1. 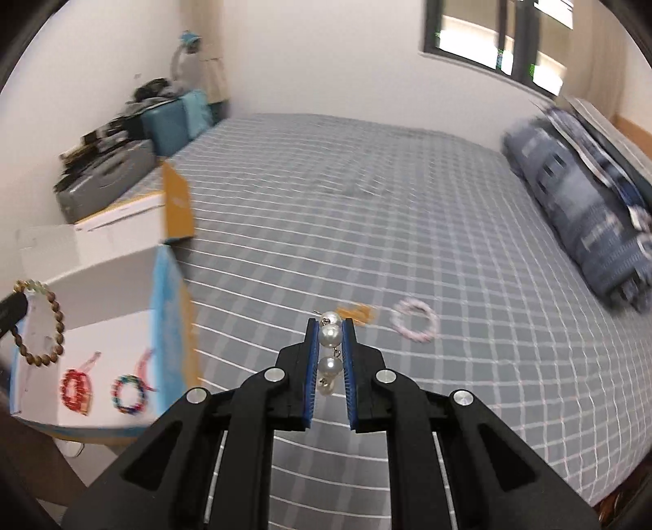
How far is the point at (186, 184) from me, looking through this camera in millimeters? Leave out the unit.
430

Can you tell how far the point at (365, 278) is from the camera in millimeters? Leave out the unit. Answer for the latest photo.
415

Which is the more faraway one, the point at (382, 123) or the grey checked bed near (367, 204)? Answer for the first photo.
point at (382, 123)

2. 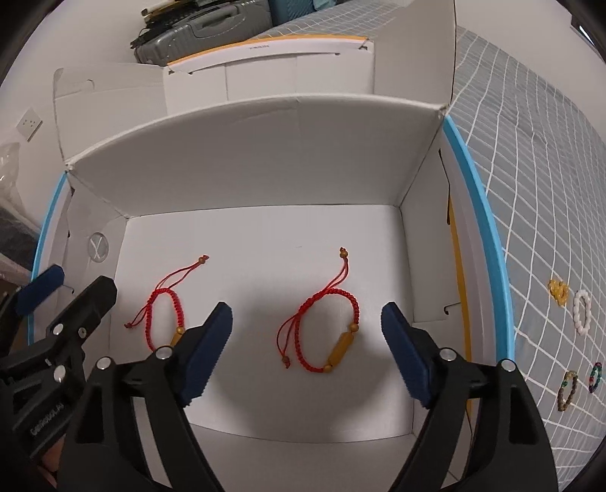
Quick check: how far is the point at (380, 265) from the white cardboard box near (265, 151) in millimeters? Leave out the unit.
133

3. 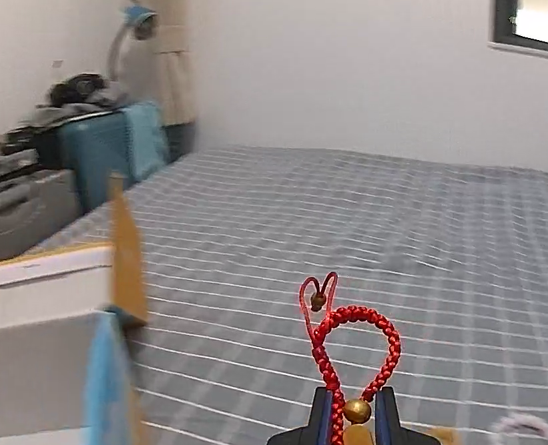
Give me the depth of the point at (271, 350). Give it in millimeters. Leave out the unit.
440

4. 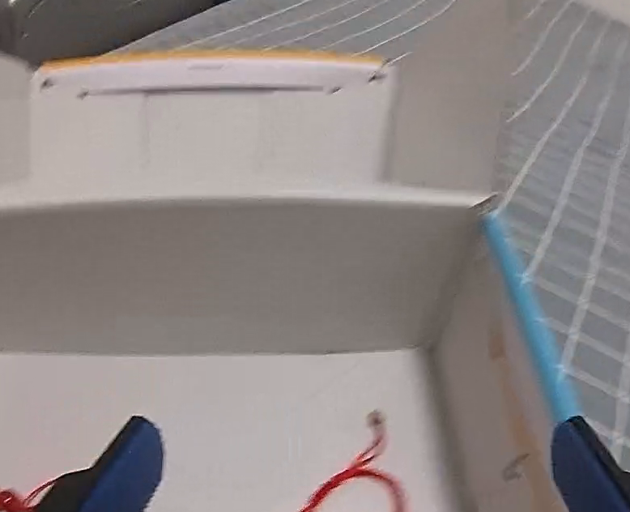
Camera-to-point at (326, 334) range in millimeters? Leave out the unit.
289

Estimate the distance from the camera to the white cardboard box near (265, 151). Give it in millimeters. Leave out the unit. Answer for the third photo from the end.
154

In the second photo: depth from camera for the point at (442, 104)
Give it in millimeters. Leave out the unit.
111

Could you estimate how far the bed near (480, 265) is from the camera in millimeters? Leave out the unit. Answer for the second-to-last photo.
642

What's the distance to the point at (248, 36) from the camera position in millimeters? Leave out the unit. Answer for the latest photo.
712

